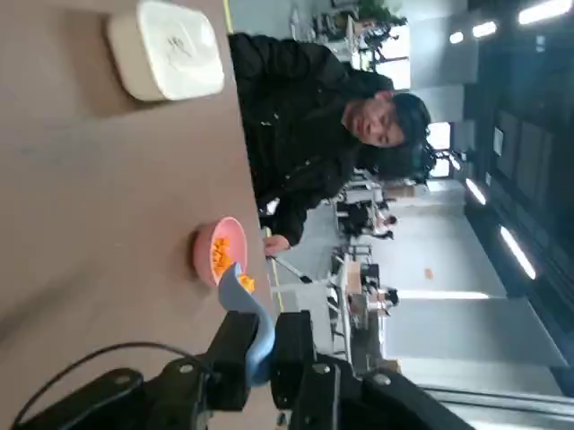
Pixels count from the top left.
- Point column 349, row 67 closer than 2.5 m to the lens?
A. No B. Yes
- B. Yes
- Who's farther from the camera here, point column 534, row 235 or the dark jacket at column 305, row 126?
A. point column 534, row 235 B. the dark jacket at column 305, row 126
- A. point column 534, row 235
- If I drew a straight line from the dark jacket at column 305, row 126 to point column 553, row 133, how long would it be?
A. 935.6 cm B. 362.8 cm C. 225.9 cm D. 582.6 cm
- D. 582.6 cm
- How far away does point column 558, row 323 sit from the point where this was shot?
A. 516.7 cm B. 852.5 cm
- A. 516.7 cm
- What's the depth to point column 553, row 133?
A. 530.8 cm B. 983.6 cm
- A. 530.8 cm
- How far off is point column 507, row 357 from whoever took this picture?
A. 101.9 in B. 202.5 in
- B. 202.5 in
